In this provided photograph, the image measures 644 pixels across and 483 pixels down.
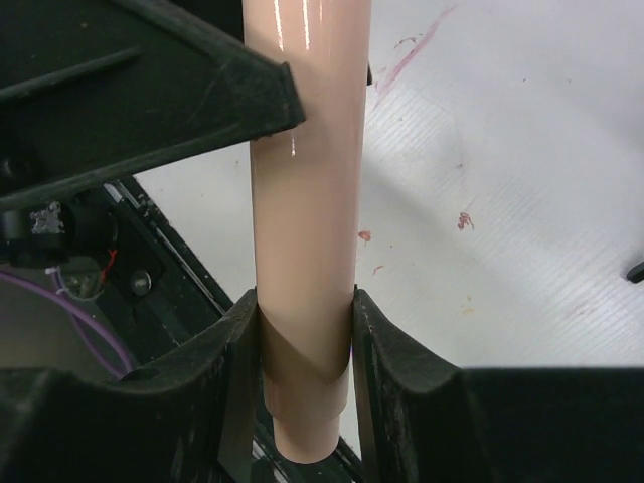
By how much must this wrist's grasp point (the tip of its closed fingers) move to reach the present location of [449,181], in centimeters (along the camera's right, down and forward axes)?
(12.0, -7.6, 21.1)

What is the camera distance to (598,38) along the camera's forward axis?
0.320m

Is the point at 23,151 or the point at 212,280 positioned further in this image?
the point at 212,280

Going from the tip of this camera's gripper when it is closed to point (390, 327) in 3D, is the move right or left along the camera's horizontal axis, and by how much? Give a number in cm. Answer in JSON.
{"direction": "right", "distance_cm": 2.3}

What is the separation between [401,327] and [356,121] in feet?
0.990

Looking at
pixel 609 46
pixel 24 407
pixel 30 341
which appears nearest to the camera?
pixel 24 407

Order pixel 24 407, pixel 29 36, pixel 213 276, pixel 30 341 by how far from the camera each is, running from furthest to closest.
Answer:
1. pixel 30 341
2. pixel 213 276
3. pixel 29 36
4. pixel 24 407

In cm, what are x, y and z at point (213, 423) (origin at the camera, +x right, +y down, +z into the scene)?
(-2.1, 3.5, 7.6)

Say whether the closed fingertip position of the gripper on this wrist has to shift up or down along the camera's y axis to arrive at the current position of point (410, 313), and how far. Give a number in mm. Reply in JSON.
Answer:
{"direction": "down", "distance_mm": 46}

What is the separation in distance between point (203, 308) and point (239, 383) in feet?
1.227

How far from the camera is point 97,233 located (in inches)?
18.02

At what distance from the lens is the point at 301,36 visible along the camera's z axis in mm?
91

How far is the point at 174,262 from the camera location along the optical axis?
0.463 m

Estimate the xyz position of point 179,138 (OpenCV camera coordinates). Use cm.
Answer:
(-3.2, -2.3, 8.6)

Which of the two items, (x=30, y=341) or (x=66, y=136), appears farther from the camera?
(x=30, y=341)

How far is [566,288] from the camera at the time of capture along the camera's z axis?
330 millimetres

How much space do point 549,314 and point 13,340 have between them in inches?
26.83

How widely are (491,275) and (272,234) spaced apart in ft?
0.954

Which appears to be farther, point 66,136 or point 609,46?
point 609,46

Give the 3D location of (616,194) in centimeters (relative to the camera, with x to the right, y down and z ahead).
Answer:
(23.7, -4.0, 31.8)

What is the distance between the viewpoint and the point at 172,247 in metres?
0.468

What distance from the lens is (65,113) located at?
0.293ft

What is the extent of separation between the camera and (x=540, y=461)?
2.9cm

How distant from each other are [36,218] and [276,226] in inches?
15.02

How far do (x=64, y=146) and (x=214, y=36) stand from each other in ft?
0.154

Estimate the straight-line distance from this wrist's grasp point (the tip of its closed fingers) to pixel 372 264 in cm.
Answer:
24.2

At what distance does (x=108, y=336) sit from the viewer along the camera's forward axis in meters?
0.493
